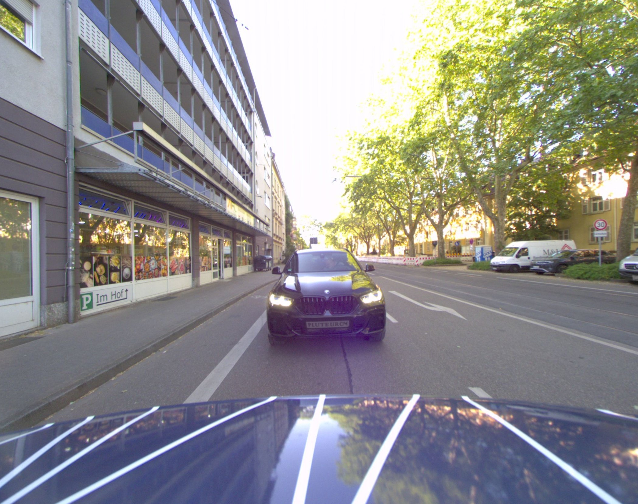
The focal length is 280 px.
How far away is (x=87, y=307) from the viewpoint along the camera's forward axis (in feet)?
20.9

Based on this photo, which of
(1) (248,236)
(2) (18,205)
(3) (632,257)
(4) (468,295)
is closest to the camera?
(2) (18,205)

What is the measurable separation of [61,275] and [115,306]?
2.01 m

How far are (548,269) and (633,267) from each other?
552cm

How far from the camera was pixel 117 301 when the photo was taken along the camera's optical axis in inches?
290

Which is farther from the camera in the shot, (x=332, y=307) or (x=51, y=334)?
(x=51, y=334)

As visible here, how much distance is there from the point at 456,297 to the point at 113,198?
36.0 feet

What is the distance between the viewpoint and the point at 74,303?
5896 mm

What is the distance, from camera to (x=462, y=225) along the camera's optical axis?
50248 mm

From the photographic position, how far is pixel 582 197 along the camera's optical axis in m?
28.2

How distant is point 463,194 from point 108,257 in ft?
126

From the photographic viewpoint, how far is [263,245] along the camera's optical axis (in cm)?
2937

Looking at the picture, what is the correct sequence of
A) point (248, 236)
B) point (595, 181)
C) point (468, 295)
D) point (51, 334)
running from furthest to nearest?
point (595, 181), point (248, 236), point (468, 295), point (51, 334)

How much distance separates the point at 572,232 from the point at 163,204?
38.1 meters

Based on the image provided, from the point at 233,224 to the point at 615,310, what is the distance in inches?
580

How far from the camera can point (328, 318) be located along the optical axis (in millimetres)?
4014

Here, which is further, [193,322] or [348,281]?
[193,322]

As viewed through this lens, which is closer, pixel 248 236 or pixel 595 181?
pixel 248 236

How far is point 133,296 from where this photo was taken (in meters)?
8.06

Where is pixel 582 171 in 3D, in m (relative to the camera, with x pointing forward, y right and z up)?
(28.23, 27.05, 8.26)

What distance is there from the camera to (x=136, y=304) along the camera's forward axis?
8152 millimetres

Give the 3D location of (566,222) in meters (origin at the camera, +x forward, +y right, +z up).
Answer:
(30.07, 27.12, 3.25)

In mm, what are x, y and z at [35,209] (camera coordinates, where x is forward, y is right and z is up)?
(5158, -5171, 776)
